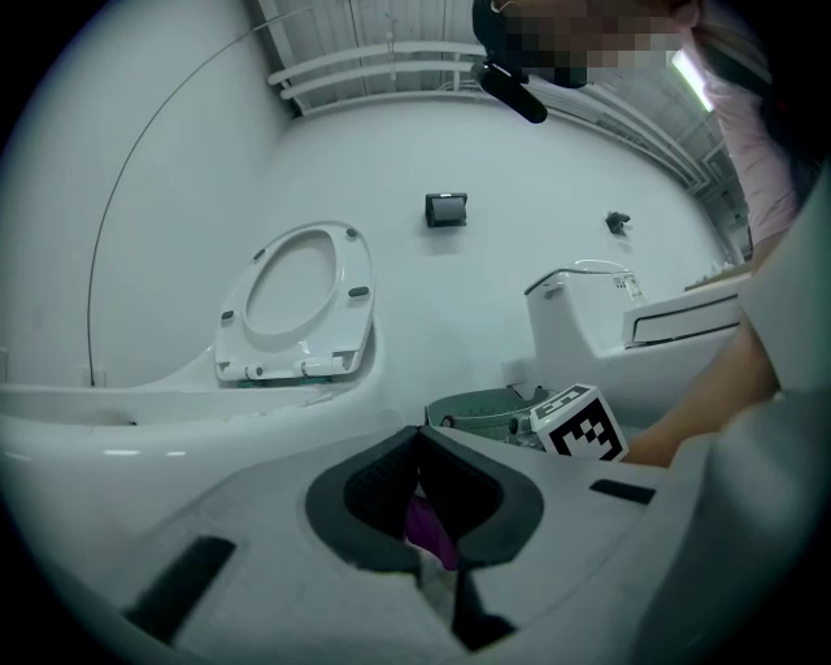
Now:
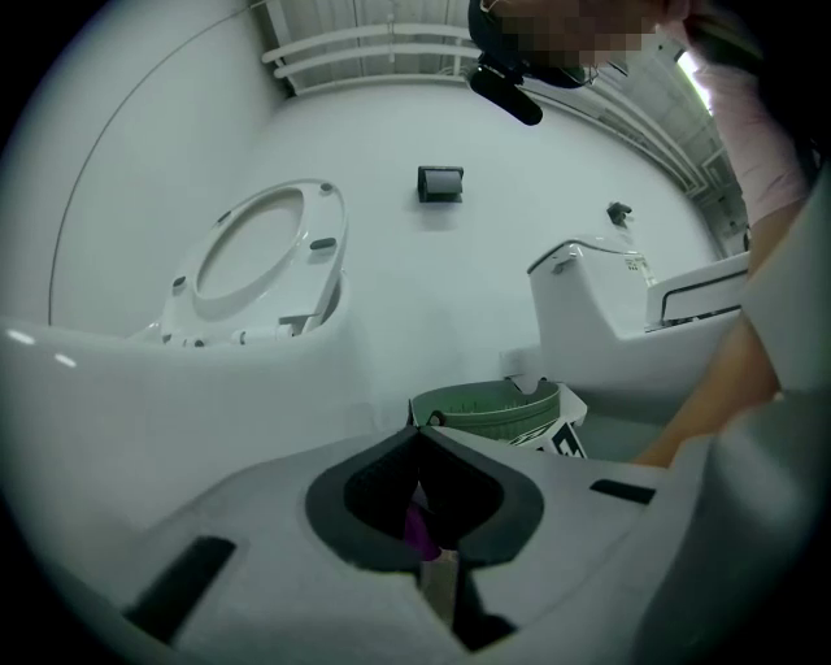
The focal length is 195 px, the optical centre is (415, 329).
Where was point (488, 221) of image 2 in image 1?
[491, 242]
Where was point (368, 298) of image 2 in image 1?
[385, 317]
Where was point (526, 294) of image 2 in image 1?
[524, 311]
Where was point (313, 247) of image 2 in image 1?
[351, 294]
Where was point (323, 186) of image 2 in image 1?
[349, 231]
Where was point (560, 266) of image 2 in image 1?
[550, 293]
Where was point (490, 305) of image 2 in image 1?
[493, 321]
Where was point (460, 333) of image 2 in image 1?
[467, 346]
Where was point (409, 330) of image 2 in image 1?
[422, 345]
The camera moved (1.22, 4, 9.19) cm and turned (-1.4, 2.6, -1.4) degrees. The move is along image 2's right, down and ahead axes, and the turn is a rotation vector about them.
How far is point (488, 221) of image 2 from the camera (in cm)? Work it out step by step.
Same point in image 1: (491, 242)
Lens distortion: too large to triangulate
Depth by eye ≈ 71.5 cm
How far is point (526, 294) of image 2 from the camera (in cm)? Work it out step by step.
Same point in image 1: (524, 311)
Lens distortion: too large to triangulate
Depth by eye ≈ 67.3 cm
